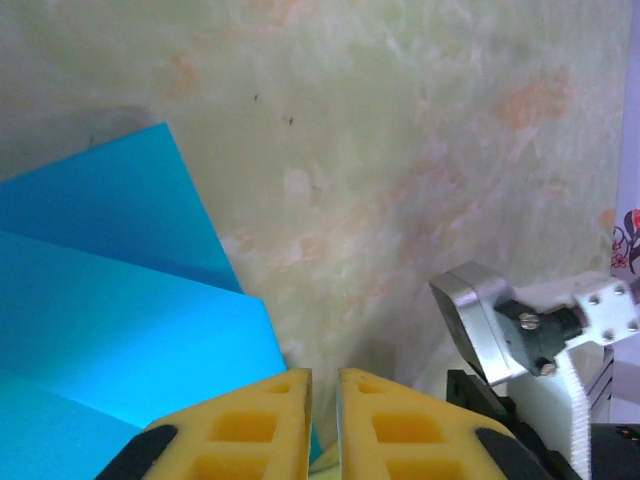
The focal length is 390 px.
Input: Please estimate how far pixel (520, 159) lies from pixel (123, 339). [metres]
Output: 0.289
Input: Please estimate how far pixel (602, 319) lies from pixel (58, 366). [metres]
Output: 0.169
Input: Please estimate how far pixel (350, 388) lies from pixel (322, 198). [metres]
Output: 0.100
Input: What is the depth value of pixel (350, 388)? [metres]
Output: 0.078
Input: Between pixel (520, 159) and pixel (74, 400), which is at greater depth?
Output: pixel (520, 159)
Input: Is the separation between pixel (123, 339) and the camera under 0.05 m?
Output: nope
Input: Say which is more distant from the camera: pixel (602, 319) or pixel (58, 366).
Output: pixel (602, 319)
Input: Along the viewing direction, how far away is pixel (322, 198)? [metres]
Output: 0.166
